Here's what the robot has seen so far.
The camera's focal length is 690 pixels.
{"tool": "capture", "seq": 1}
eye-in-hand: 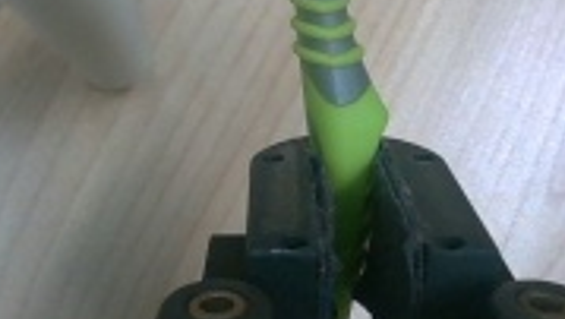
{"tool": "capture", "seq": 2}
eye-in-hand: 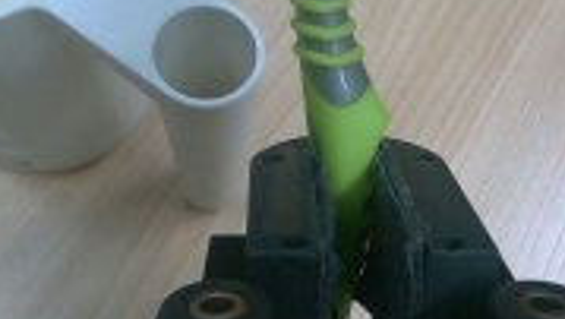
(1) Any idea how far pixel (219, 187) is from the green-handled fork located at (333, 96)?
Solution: ~10.2 cm
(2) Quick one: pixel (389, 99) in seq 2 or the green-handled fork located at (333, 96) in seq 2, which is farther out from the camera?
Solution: pixel (389, 99) in seq 2
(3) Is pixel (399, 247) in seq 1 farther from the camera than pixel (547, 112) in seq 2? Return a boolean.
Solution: false
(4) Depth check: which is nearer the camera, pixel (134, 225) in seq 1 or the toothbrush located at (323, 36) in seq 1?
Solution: the toothbrush located at (323, 36) in seq 1
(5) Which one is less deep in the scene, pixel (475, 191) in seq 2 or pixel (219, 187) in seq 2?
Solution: pixel (219, 187) in seq 2
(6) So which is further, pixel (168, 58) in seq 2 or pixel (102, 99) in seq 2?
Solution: pixel (102, 99) in seq 2
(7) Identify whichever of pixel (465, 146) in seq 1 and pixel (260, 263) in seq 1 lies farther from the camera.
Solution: pixel (465, 146) in seq 1
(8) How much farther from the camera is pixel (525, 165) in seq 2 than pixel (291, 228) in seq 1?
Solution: 15.0 cm
